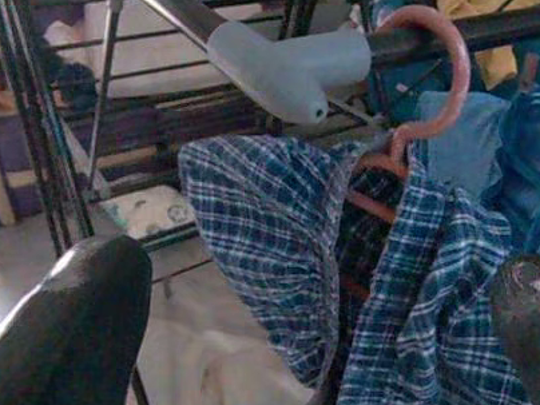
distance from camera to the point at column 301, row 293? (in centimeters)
35.8
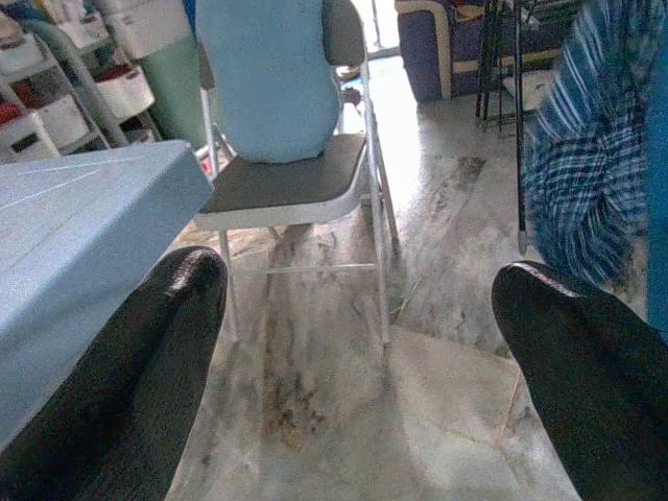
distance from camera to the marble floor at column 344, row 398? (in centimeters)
92.8
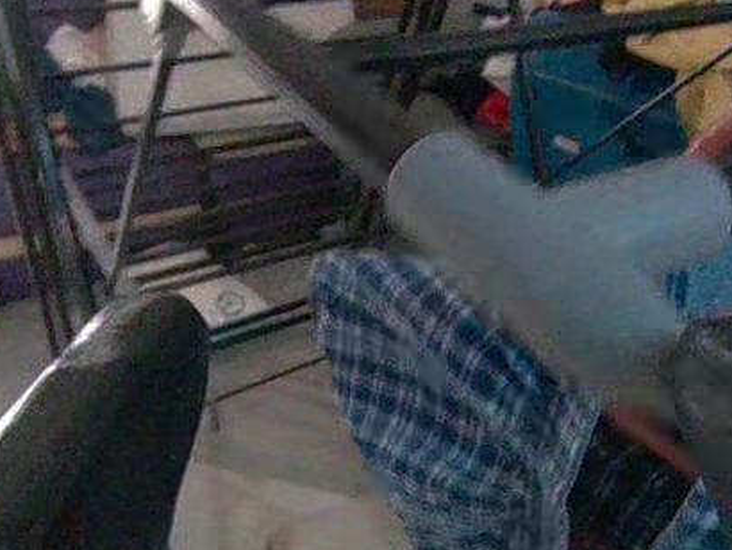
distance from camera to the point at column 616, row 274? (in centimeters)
11.6
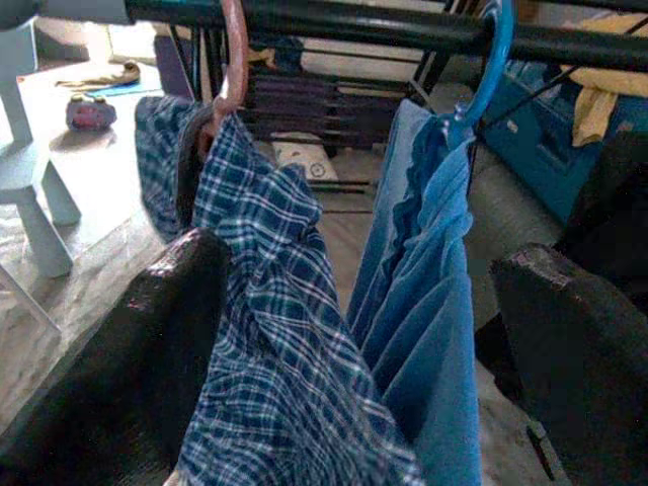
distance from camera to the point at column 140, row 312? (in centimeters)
6.4
